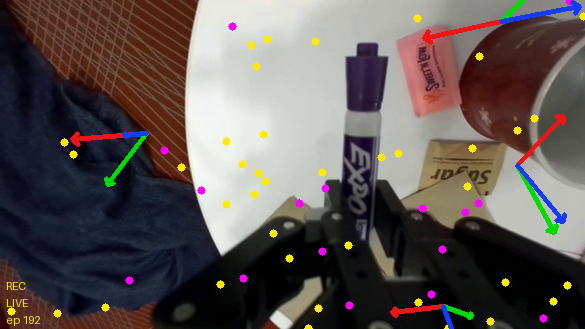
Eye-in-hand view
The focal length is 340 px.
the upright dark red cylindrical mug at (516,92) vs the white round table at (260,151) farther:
white round table
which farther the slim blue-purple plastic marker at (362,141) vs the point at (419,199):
point at (419,199)
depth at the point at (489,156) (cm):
27.5
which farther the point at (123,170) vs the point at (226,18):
point at (123,170)
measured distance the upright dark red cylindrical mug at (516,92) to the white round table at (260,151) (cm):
17.7
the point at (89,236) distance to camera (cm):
55.2
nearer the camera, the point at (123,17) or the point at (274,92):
point at (274,92)
